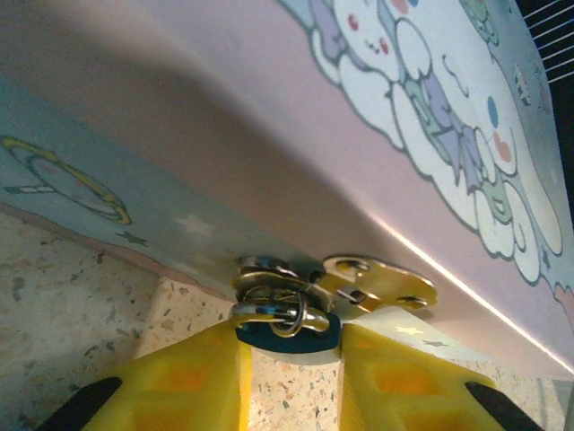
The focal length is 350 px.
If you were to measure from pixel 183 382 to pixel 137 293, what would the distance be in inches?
1.27

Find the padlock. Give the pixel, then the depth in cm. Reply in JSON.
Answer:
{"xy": [289, 329], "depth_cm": 7.4}

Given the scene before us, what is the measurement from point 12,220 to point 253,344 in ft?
0.199

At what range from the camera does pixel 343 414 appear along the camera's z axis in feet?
0.255

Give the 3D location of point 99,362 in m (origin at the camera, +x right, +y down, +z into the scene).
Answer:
(-0.045, 0.035, 0.082)

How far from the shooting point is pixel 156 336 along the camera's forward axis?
9.2cm

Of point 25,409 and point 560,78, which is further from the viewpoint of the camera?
point 560,78

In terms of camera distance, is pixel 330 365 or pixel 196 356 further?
pixel 330 365

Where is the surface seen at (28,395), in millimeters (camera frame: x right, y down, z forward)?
(-54, 38, 72)

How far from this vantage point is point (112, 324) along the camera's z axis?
0.086m

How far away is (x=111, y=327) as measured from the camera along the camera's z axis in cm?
8.5

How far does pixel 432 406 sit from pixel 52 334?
7.9 cm

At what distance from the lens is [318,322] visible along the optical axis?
7.6cm

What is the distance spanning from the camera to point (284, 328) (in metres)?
0.076

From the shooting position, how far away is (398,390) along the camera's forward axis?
6.9 centimetres

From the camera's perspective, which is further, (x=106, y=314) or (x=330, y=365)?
(x=330, y=365)

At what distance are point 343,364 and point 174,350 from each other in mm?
36

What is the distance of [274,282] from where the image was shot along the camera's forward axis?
72 mm
